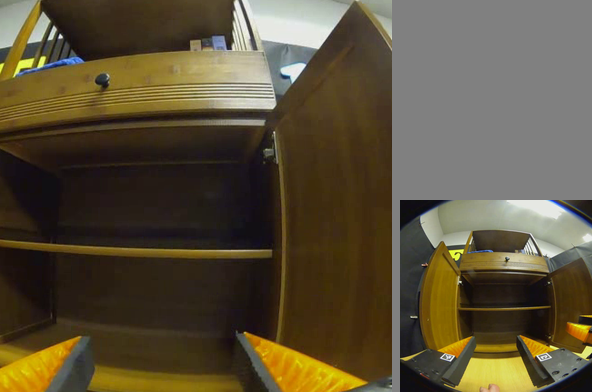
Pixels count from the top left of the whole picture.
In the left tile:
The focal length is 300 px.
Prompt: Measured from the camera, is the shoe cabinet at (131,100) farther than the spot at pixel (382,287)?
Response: Yep

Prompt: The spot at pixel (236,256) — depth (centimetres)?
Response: Approx. 42.4cm

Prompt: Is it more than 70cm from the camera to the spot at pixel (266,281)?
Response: Nope

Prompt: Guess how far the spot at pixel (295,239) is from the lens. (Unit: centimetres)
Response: Approx. 36.2cm

